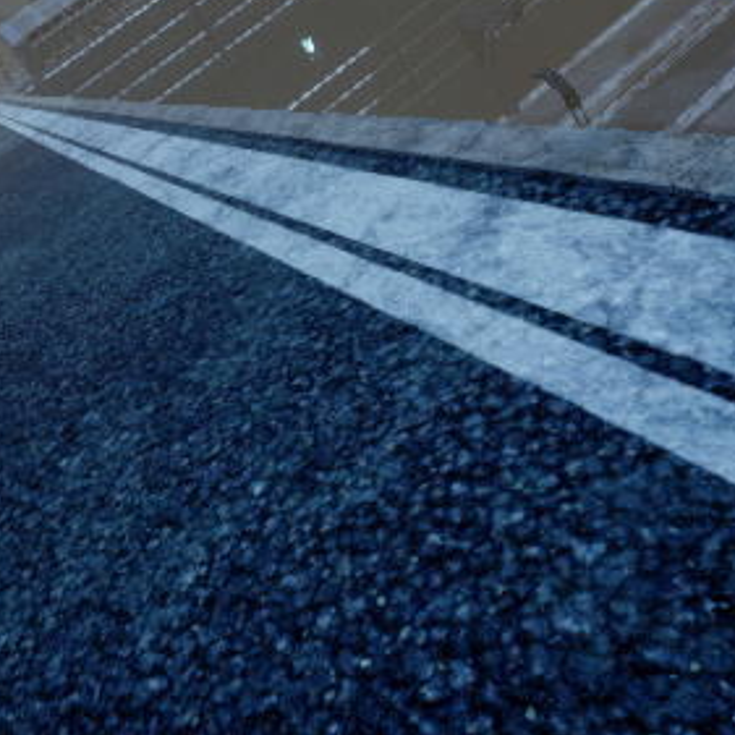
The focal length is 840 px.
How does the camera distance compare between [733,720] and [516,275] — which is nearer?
[733,720]

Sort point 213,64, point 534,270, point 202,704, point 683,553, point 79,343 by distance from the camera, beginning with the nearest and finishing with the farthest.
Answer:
1. point 683,553
2. point 202,704
3. point 534,270
4. point 79,343
5. point 213,64

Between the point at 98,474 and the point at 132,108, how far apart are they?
7.44 metres

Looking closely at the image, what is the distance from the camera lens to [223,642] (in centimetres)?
230

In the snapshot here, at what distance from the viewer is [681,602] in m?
1.79

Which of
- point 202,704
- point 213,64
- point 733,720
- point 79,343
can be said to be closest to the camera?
point 733,720

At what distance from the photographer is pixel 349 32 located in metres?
30.4

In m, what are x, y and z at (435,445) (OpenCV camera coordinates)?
(0.17, 0.20, 2.45)

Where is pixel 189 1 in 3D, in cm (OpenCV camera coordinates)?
(-625, -1291, 2725)

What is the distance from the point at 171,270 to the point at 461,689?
127 inches

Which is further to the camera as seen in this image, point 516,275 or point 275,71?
point 275,71

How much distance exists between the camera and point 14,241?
7.35 meters

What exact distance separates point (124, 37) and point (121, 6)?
1.28 meters

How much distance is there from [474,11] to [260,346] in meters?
30.6

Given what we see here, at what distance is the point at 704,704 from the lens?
1.64 metres

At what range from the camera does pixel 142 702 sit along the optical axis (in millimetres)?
2286

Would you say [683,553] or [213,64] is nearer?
[683,553]

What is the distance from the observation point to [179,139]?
7134 mm

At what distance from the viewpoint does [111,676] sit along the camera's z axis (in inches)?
95.1

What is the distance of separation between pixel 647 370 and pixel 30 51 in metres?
28.1

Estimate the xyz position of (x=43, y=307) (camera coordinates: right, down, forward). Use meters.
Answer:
(-2.15, -0.40, 5.32)

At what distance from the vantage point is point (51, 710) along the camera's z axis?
95.8 inches

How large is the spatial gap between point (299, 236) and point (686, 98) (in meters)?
27.9
